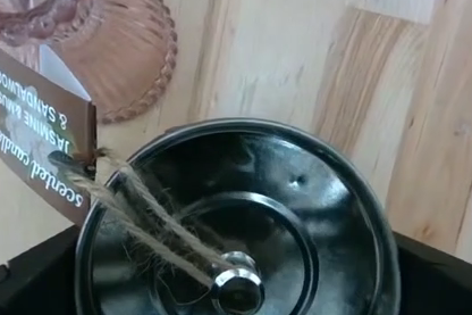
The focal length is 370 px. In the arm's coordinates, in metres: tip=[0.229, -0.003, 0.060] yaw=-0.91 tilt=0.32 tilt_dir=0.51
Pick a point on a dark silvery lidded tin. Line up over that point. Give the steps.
Dark silvery lidded tin: at (237, 246)
Where the gripper would land: (228, 234)
Offset right in the image ≈ -0.001 m
Offset up in the image ≈ 0.002 m
Image right, in the arm's axes = (cos(yaw), sin(yaw)) = (cos(-0.91), sin(-0.91)) = (0.614, -0.790)
Image up, in the arm's axes = (-sin(yaw), cos(yaw)) = (0.790, 0.614)
Move = offset right * image right + offset up * image up = -0.001 * (0.614, -0.790) + 0.002 * (0.790, 0.614) = (0.001, 0.002) m
Target = tip + move = (0.229, -0.003) + (0.001, 0.002) = (0.230, -0.001) m
Distance to move = sqrt(0.001^2 + 0.002^2) = 0.002 m
Lined up already (within 0.02 m)? 0.002 < 0.02, so yes
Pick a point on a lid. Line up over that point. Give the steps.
Lid: at (92, 260)
Where the gripper would land: (228, 234)
Offset right in the image ≈ -0.034 m
Offset up in the image ≈ 0.000 m
Image right, in the arm's axes = (cos(yaw), sin(yaw)) = (cos(-0.91), sin(-0.91)) = (0.614, -0.790)
Image up, in the arm's axes = (-sin(yaw), cos(yaw)) = (0.790, 0.614)
Move = offset right * image right + offset up * image up = -0.034 * (0.614, -0.790) + 0.000 * (0.790, 0.614) = (-0.021, 0.027) m
Target = tip + move = (0.229, -0.003) + (-0.021, 0.027) = (0.208, 0.024) m
Distance to move = sqrt((-0.021)^2 + 0.027^2) = 0.034 m
Lined up already (within 0.02 m)? 0.034 >= 0.02, so no
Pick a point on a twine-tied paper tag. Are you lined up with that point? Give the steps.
Twine-tied paper tag: at (39, 133)
Where the gripper would land: (228, 234)
Offset right in the image ≈ -0.052 m
Offset up in the image ≈ 0.029 m
Image right, in the arm's axes = (cos(yaw), sin(yaw)) = (cos(-0.91), sin(-0.91)) = (0.614, -0.790)
Image up, in the arm's axes = (-sin(yaw), cos(yaw)) = (0.790, 0.614)
Move = offset right * image right + offset up * image up = -0.052 * (0.614, -0.790) + 0.029 * (0.790, 0.614) = (-0.009, 0.059) m
Target = tip + move = (0.229, -0.003) + (-0.009, 0.059) = (0.220, 0.056) m
Distance to move = sqrt((-0.009)^2 + 0.059^2) = 0.060 m
Lined up (within 0.02 m)? 0.060 >= 0.02, so no
